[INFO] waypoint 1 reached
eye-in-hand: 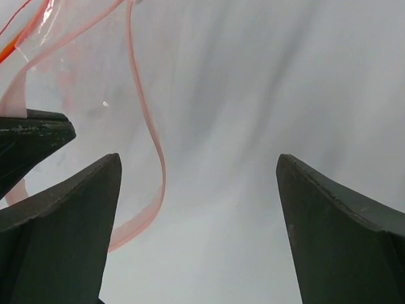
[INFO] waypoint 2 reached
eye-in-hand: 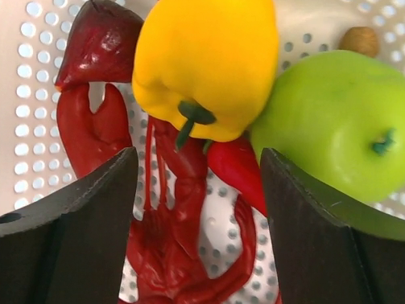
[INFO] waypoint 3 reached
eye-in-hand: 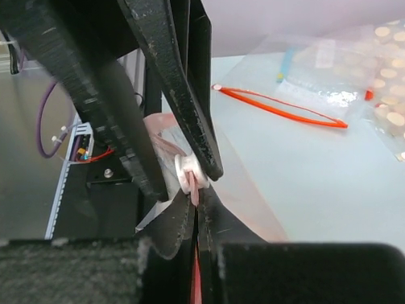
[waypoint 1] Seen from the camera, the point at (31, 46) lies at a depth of 0.428 metres.
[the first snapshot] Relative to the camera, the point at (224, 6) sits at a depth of 0.307 metres.
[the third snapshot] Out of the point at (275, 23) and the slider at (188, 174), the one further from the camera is the point at (275, 23).
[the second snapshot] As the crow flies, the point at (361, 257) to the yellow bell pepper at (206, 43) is 0.101 metres.
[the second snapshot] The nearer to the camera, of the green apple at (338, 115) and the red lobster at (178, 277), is the green apple.
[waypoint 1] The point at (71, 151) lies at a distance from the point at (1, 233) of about 0.345 metres.
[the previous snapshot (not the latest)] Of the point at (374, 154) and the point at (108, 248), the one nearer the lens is the point at (108, 248).
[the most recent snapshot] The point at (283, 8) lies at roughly 0.703 metres from the camera.
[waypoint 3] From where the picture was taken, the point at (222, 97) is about 0.616 metres away.
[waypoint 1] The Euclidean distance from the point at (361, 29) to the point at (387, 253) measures 0.239 metres.
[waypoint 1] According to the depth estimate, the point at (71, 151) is 0.384 metres from the camera.
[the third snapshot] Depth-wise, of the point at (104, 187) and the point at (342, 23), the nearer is the point at (104, 187).
